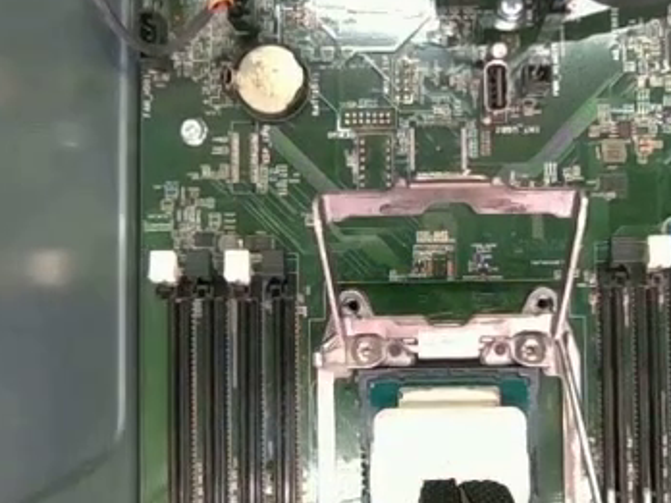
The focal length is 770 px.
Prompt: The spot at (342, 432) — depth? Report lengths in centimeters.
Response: 22 cm

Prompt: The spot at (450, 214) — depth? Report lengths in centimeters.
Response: 22 cm

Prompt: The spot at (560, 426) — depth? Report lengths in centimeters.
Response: 21 cm

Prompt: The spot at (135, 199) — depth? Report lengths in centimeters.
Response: 23 cm

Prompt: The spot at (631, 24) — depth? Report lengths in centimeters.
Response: 22 cm

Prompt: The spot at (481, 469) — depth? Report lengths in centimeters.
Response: 21 cm

